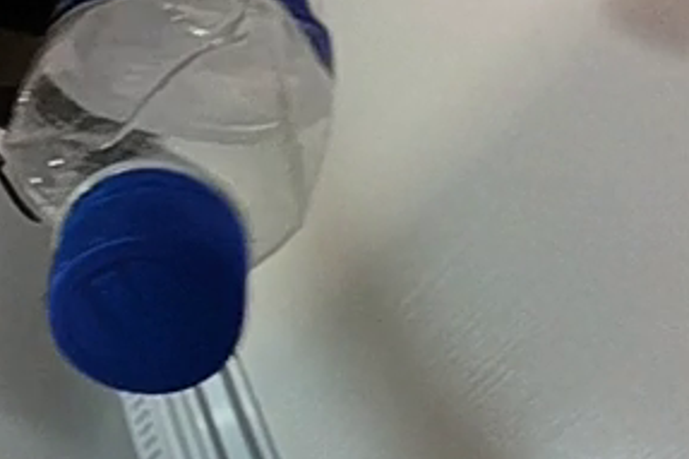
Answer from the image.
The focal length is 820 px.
The bottle remains still. In the picture, must the blue cap seen at (150, 265) travel down or up to get to it?
Up
With the wrist camera held in place, toward which side should the blue cap seen at (150, 265) be moved to centre it horizontally in the image?
Right
is the blue cap seen at (150, 265) too wide for a gripper opening of 6 cm? Write 1 for yes and 0 for no.
0
